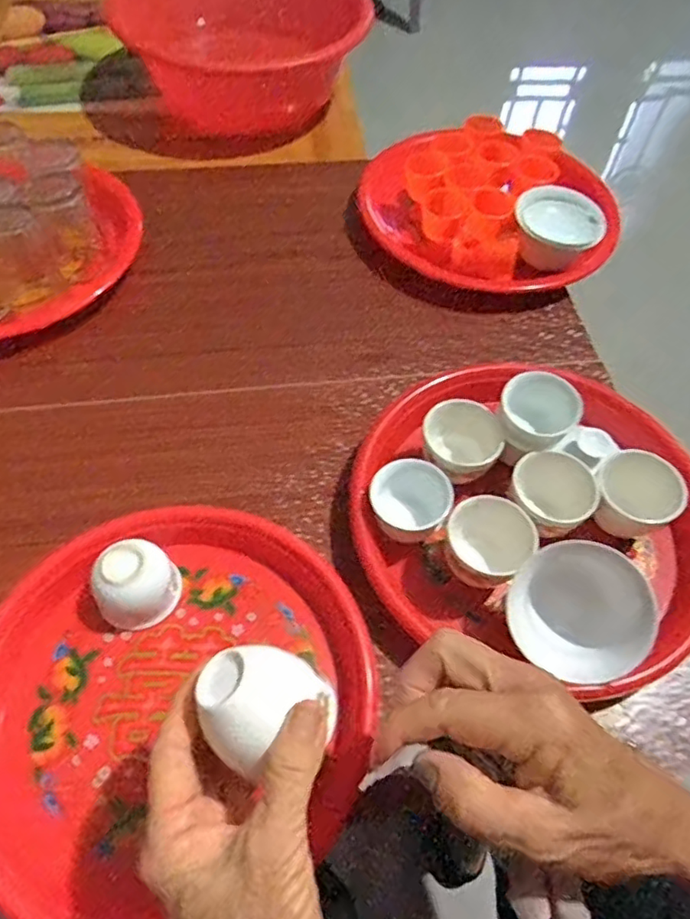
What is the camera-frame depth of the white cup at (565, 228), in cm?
56.7
